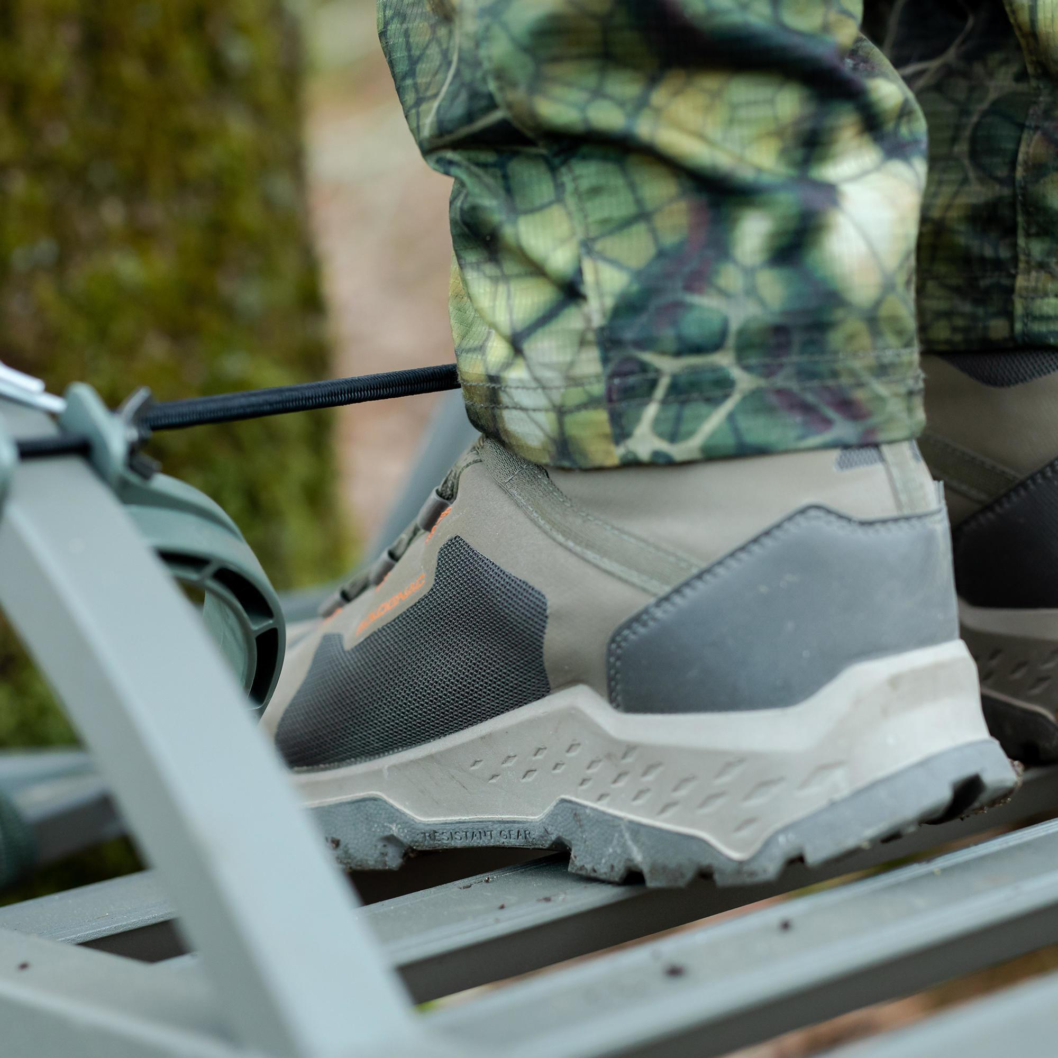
Q: Judging by depth only, is the spot at column 1043, row 228 nearer to the viewer than the hunting boot at column 649, row 666?
A: no
Q: how far away is the elastic cord from the camera in this shot
A: 555 millimetres
Q: In this picture, how far from the camera is the boot sole at column 682, row 778?
A: 515 millimetres
Q: If you stretched a string from the boot sole at column 682, row 778 straight to the spot at column 1043, row 228, how long would it be?
A: 251 millimetres
Q: Would you say the grey plastic clamp sits under 1000 millimetres away from the camera?
A: yes
Q: From this vantage point, how far off is the spot at column 875, row 273?
A: 507 millimetres
Q: Estimate depth: the spot at column 600, row 12.
A: 490 millimetres
